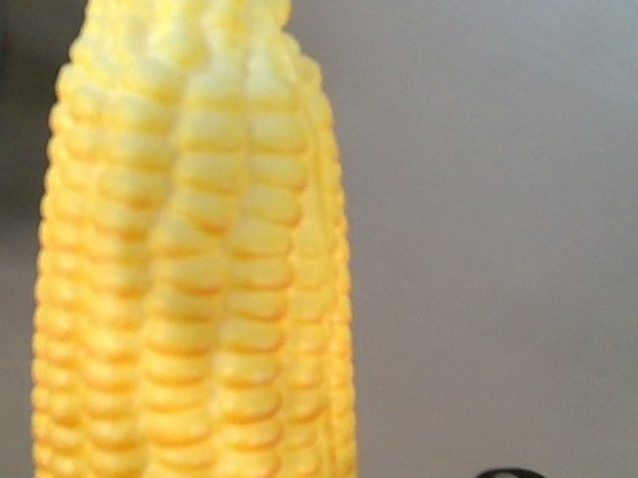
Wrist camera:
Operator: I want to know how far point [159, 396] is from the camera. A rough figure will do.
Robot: About 9 cm.
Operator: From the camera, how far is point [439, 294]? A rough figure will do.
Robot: About 46 cm.
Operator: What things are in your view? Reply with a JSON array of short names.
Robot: ["yellow ear of corn", "grey surface", "dark curved object at the bottom edge"]
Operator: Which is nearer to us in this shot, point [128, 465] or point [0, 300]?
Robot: Point [128, 465].
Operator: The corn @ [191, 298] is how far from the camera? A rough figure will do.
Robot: About 9 cm.
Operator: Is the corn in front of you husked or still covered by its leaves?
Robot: It is husked, with its kernels showing.
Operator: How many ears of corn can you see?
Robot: Just one
